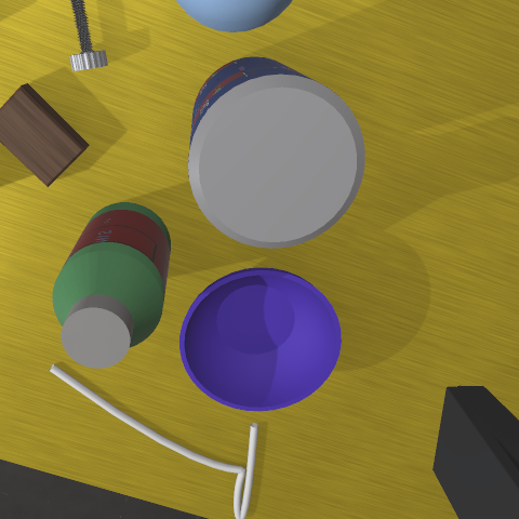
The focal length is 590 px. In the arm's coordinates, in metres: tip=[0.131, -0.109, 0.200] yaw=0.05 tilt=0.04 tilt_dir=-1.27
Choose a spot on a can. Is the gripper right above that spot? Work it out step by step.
Can: at (273, 154)
Spot straight below the gripper: (202, 180)
Gap right in the picture ≈ 0.025 m
Gap up in the picture ≈ 0.041 m
Picture right, in the arm's axes = (cos(yaw), sin(yaw)) = (cos(0.05), sin(0.05)) = (0.999, 0.050)
Picture up, in the arm's axes = (-sin(yaw), cos(yaw)) = (-0.050, 0.999)
Move = gap right × picture right + gap up × picture up = 0.025 × (0.999, 0.050) + 0.041 × (-0.050, 0.999) = (0.023, 0.042) m
New position = tip + move = (0.131, -0.109) + (0.023, 0.042) = (0.154, -0.067) m
Distance to move = √(0.023² + 0.042²) = 0.048 m
Lined up (within 0.02 m)? 0.048 ≥ 0.02, so no
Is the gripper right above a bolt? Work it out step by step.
Bolt: at (85, 42)
Spot straight below the gripper: (202, 180)
Gap right in the picture ≈ -0.061 m
Gap up in the picture ≈ 0.076 m
Picture right, in the arm's axes = (cos(yaw), sin(yaw)) = (cos(0.05), sin(0.05)) = (0.999, 0.050)
Picture up, in the arm's axes = (-sin(yaw), cos(yaw)) = (-0.050, 0.999)
Move = gap right × picture right + gap up × picture up = -0.061 × (0.999, 0.050) + 0.076 × (-0.050, 0.999) = (-0.065, 0.073) m
New position = tip + move = (0.131, -0.109) + (-0.065, 0.073) = (0.066, -0.036) m
Distance to move = √((-0.065)² + 0.073²) = 0.098 m
Lined up (within 0.02 m)? 0.098 ≥ 0.02, so no
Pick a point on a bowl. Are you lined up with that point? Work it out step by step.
Bowl: at (260, 340)
Spot straight below the gripper: (202, 180)
Gap right in the picture ≈ 0.038 m
Gap up in the picture ≈ -0.104 m
Picture right, in the arm's axes = (cos(yaw), sin(yaw)) = (cos(0.05), sin(0.05)) = (0.999, 0.050)
Picture up, in the arm's axes = (-sin(yaw), cos(yaw)) = (-0.050, 0.999)
Move = gap right × picture right + gap up × picture up = 0.038 × (0.999, 0.050) + (-0.104) × (-0.050, 0.999) = (0.043, -0.102) m
New position = tip + move = (0.131, -0.109) + (0.043, -0.102) = (0.174, -0.211) m
Distance to move = √(0.043² + (-0.102)²) = 0.111 m
Lined up (within 0.02 m)? 0.111 ≥ 0.02, so no
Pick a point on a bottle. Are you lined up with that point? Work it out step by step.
Bottle: at (112, 284)
Spot straight below the gripper: (202, 180)
Gap right in the picture ≈ -0.040 m
Gap up in the picture ≈ -0.024 m
Picture right, in the arm's axes = (cos(yaw), sin(yaw)) = (cos(0.05), sin(0.05)) = (0.999, 0.050)
Picture up, in the arm's axes = (-sin(yaw), cos(yaw)) = (-0.050, 0.999)
Move = gap right × picture right + gap up × picture up = -0.040 × (0.999, 0.050) + (-0.024) × (-0.050, 0.999) = (-0.039, -0.026) m
New position = tip + move = (0.131, -0.109) + (-0.039, -0.026) = (0.092, -0.135) m
Distance to move = √((-0.039)² + (-0.026)²) = 0.047 m
Lined up (within 0.02 m)? 0.047 ≥ 0.02, so no
